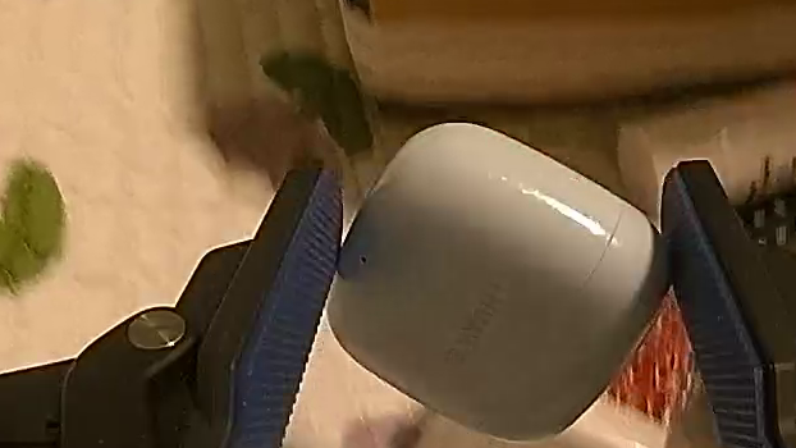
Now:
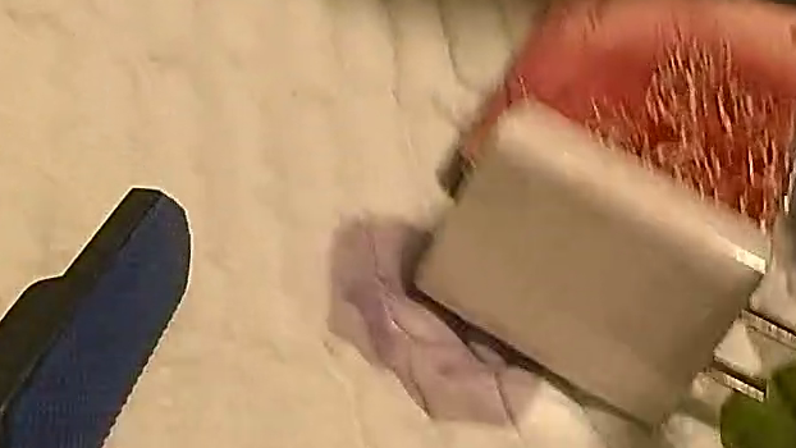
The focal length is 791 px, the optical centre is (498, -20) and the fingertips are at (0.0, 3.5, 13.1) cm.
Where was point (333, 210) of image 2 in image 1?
[341, 414]
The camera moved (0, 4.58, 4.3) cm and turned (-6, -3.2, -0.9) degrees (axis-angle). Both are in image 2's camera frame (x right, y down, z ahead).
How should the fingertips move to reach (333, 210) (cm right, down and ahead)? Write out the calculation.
In image 1: (341, 414)
Lens distortion: too large to triangulate
Estimated depth ≈ 14.6 cm
Right of the camera ≈ -3.2 cm
Down from the camera ≈ 4.5 cm
From the fingertips = (right, down, depth) - fingertips = (-3.2, 4.5, 14.6) - (0.0, 3.5, 13.1) = (-3.2, 1.0, 1.5) cm
Would the fingertips close on that exact spot? maybe
